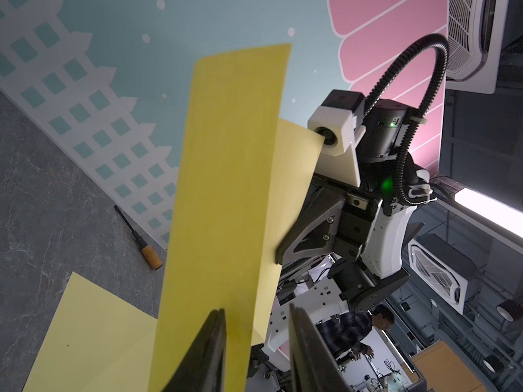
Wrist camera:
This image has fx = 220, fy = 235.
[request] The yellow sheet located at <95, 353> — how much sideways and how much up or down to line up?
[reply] Left: 21.3 centimetres; down: 22.7 centimetres
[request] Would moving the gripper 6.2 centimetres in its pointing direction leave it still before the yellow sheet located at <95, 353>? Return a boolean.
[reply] True
